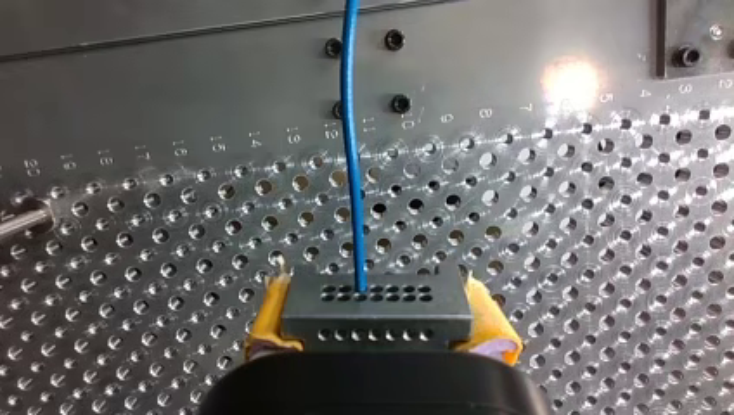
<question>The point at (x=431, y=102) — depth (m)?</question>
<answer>0.267</answer>
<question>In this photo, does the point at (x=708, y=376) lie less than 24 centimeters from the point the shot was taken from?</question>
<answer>no</answer>
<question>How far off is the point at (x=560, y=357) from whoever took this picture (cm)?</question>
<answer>30.3</answer>
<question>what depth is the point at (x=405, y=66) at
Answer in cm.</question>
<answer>26.2</answer>
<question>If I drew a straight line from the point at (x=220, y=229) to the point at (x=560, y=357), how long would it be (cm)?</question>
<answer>20.6</answer>
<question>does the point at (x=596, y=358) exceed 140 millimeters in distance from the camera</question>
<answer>yes</answer>
